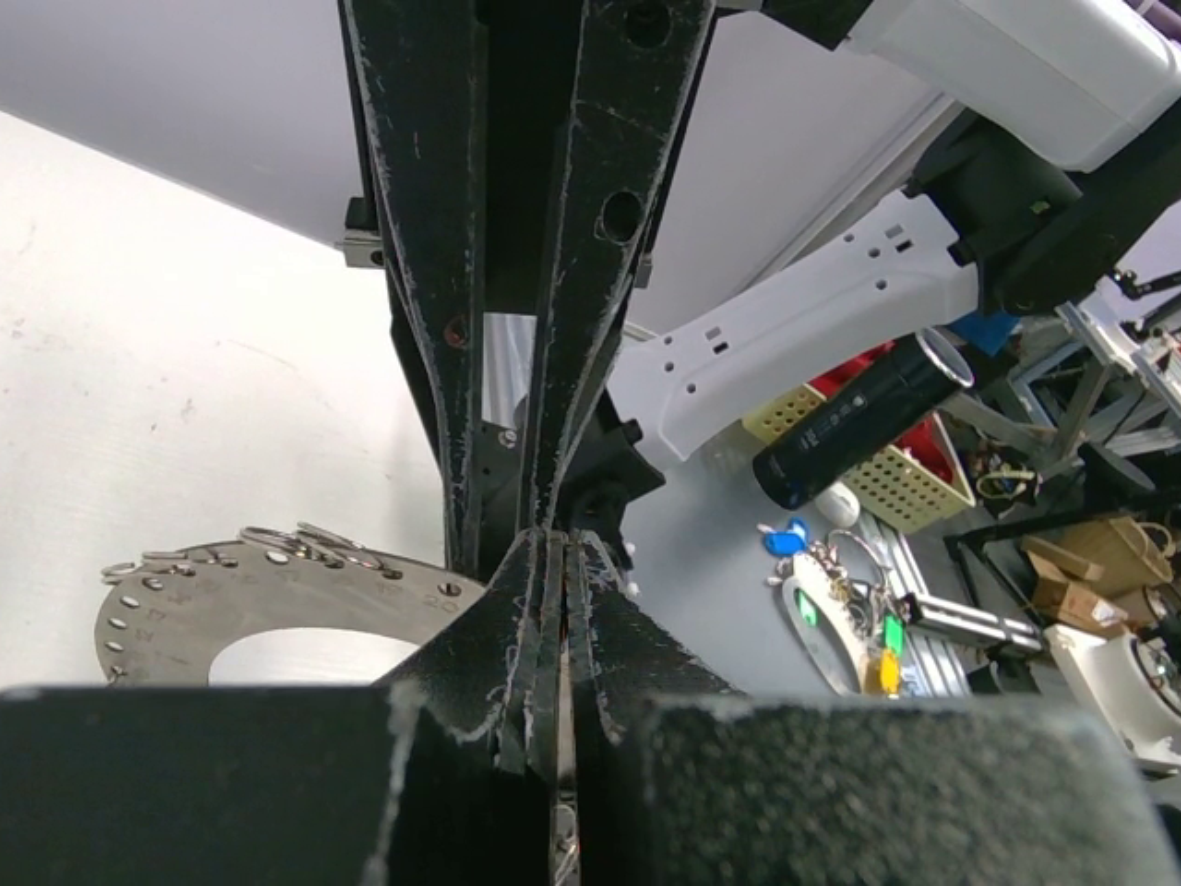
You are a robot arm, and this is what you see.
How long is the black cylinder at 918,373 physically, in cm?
21.0
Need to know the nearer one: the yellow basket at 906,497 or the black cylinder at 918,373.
black cylinder
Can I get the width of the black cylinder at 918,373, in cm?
6.5
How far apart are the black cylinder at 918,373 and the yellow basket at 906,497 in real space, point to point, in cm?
23.5
